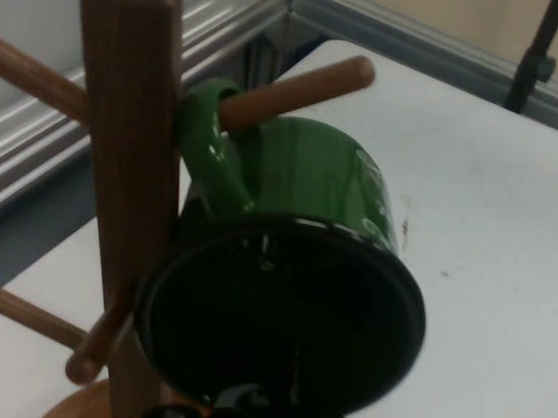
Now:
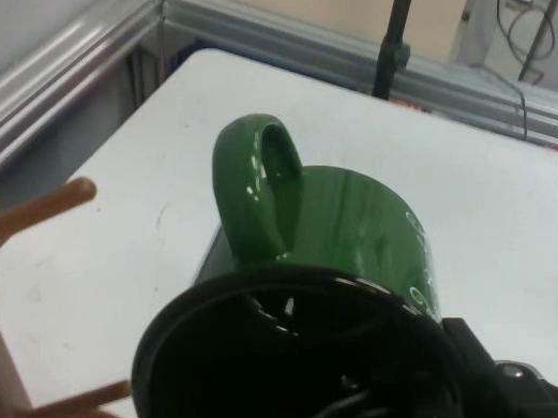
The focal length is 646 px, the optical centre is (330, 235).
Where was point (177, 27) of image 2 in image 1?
[302, 21]
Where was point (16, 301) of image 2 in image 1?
hidden
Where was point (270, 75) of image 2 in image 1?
[401, 73]
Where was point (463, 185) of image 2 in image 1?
out of view
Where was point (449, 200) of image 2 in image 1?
out of view
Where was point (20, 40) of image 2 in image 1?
hidden
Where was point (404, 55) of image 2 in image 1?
[547, 69]
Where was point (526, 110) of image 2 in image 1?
out of view
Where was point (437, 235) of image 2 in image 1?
out of view
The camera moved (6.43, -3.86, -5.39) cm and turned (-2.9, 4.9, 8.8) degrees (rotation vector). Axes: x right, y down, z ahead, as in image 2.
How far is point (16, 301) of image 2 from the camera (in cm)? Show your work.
Match in image 1: hidden, so can't triangulate
Depth ~ 55.8 cm
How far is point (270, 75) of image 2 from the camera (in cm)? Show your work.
Match in image 1: (401, 73)
Lens distortion: small
Without the rotation = (401, 73) rotated by (2.9, -4.9, -8.8) degrees = (318, 34)
Parallax in x = 318 - 270 = 48 px
Pixels from centre = 318 - 330 = -12 px
Depth = (focal length * move right - pixels from centre * move ahead) / parallax = (646 * 6.43 - (-12) * (-5.39)) / 48 = (4153.78 - 64.68) / 48 = 4089.1 / 48 = 85.2 cm
